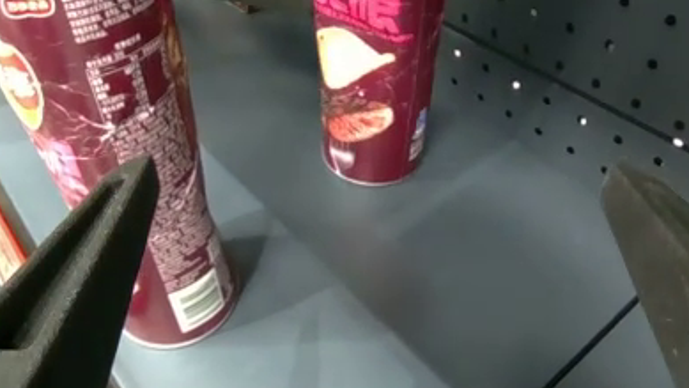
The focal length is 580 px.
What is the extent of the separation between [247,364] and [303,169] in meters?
0.149

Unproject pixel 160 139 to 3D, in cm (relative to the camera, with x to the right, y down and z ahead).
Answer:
(-6.6, -2.0, 20.7)

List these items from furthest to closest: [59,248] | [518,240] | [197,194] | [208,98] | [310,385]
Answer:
[208,98], [518,240], [310,385], [197,194], [59,248]

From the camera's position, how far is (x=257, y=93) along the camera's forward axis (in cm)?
46.3

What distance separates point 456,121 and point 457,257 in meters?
0.127

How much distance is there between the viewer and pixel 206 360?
29.2 cm

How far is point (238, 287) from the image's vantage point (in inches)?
12.75

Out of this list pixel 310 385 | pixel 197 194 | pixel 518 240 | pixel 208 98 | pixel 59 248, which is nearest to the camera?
pixel 59 248

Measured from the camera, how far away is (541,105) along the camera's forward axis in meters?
0.372

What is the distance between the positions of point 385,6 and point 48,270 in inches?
8.81

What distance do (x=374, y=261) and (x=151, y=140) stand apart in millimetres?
167

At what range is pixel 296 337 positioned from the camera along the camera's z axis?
0.300 m

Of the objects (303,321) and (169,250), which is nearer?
(169,250)

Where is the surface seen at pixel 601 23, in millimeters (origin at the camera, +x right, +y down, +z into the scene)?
(140, -93, 312)

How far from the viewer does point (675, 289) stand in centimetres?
9.5

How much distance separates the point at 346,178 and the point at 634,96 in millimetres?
176

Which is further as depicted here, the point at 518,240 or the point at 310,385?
the point at 518,240

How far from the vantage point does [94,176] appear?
202mm

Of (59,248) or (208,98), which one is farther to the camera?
(208,98)

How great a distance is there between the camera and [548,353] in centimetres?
29.2

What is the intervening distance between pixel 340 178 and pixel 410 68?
0.106 meters

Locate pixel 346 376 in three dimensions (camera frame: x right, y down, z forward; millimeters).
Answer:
(1, 91, 285)

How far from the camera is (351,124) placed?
13.54 inches
